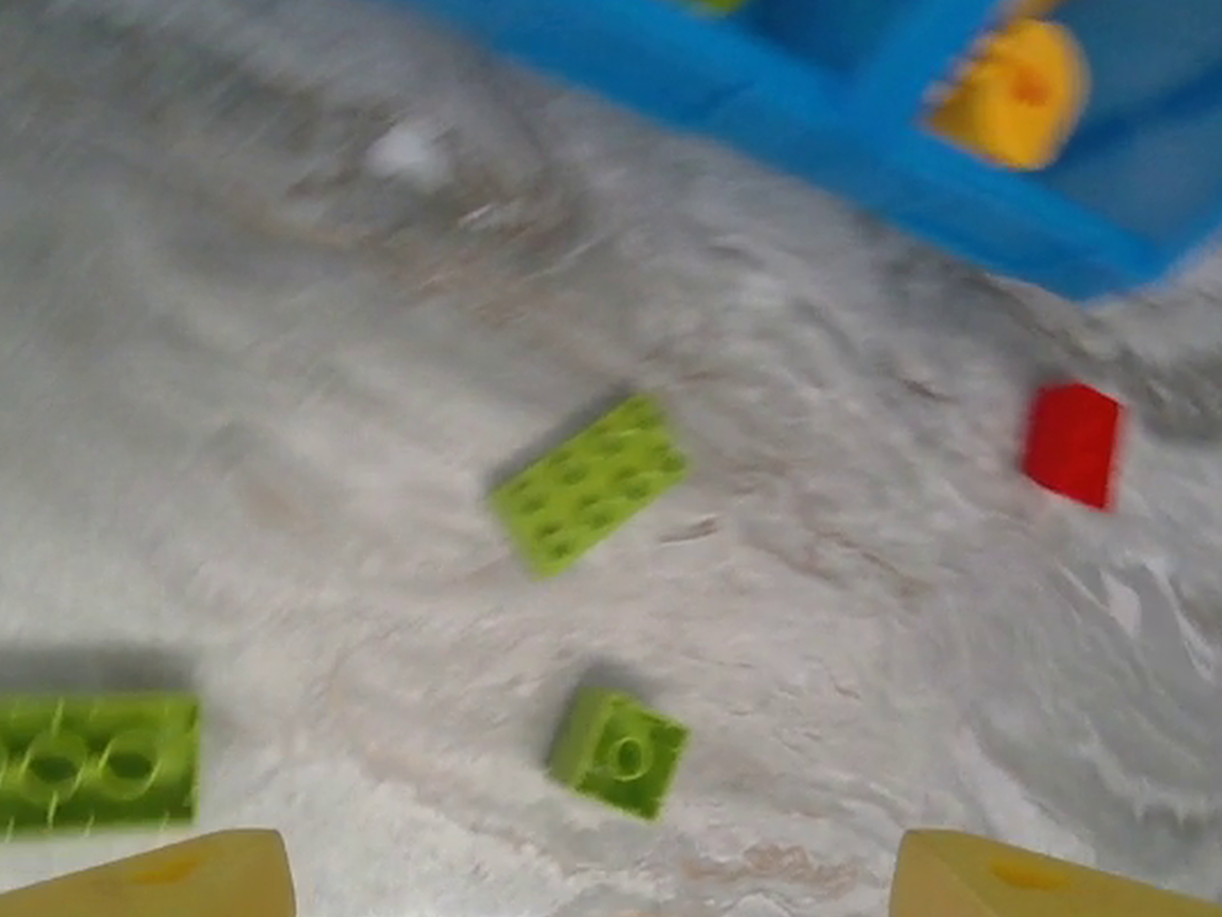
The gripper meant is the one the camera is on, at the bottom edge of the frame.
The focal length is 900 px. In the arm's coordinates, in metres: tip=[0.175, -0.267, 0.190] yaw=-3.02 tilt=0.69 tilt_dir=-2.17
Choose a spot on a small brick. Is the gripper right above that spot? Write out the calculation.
Small brick: pixel (619, 750)
Going straight down, the gripper lands at: (286, 699)
Offset right in the image ≈ 0.094 m
Offset up in the image ≈ -0.019 m
Image right, in the arm's axes = (cos(yaw), sin(yaw)) = (cos(-3.02), sin(-3.02)) = (-0.993, -0.121)
Image up, in the arm's axes = (-sin(yaw), cos(yaw)) = (0.121, -0.993)
Move = offset right × image right + offset up × image up = 0.094 × (-0.993, -0.121) + (-0.019) × (0.121, -0.993) = (-0.096, 0.007) m
Target = tip + move = (0.175, -0.267) + (-0.096, 0.007) = (0.079, -0.260) m
Distance to move = √((-0.096)² + 0.007²) = 0.096 m
Lined up (within 0.02 m)? 0.096 ≥ 0.02, so no
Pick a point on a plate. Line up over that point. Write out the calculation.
Plate: pixel (589, 481)
Going straight down, the gripper lands at: (286, 699)
Offset right in the image ≈ 0.087 m
Offset up in the image ≈ 0.064 m
Image right, in the arm's axes = (cos(yaw), sin(yaw)) = (cos(-3.02), sin(-3.02)) = (-0.993, -0.121)
Image up, in the arm's axes = (-sin(yaw), cos(yaw)) = (0.121, -0.993)
Move = offset right × image right + offset up × image up = 0.087 × (-0.993, -0.121) + 0.064 × (0.121, -0.993) = (-0.079, -0.074) m
Target = tip + move = (0.175, -0.267) + (-0.079, -0.074) = (0.096, -0.341) m
Distance to move = √((-0.079)² + (-0.074)²) = 0.108 m
Lined up already (within 0.02 m)? 0.108 ≥ 0.02, so no
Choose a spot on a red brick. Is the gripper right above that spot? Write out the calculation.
Red brick: pixel (1073, 440)
Going straight down, the gripper lands at: (286, 699)
Offset right in the image ≈ 0.302 m
Offset up in the image ≈ 0.092 m
Image right, in the arm's axes = (cos(yaw), sin(yaw)) = (cos(-3.02), sin(-3.02)) = (-0.993, -0.121)
Image up, in the arm's axes = (-sin(yaw), cos(yaw)) = (0.121, -0.993)
Move = offset right × image right + offset up × image up = 0.302 × (-0.993, -0.121) + 0.092 × (0.121, -0.993) = (-0.289, -0.128) m
Target = tip + move = (0.175, -0.267) + (-0.289, -0.128) = (-0.114, -0.395) m
Distance to move = √((-0.289)² + (-0.128)²) = 0.316 m
Lined up (within 0.02 m)? 0.316 ≥ 0.02, so no
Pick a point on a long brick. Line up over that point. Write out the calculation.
Long brick: pixel (42, 768)
Going straight down, the gripper lands at: (286, 699)
Offset right in the image ≈ -0.058 m
Offset up in the image ≈ -0.011 m
Image right, in the arm's axes = (cos(yaw), sin(yaw)) = (cos(-3.02), sin(-3.02)) = (-0.993, -0.121)
Image up, in the arm's axes = (-sin(yaw), cos(yaw)) = (0.121, -0.993)
Move = offset right × image right + offset up × image up = -0.058 × (-0.993, -0.121) + (-0.011) × (0.121, -0.993) = (0.056, 0.018) m
Target = tip + move = (0.175, -0.267) + (0.056, 0.018) = (0.231, -0.249) m
Distance to move = √(0.056² + 0.018²) = 0.059 m
Lined up already (within 0.02 m)? 0.059 ≥ 0.02, so no
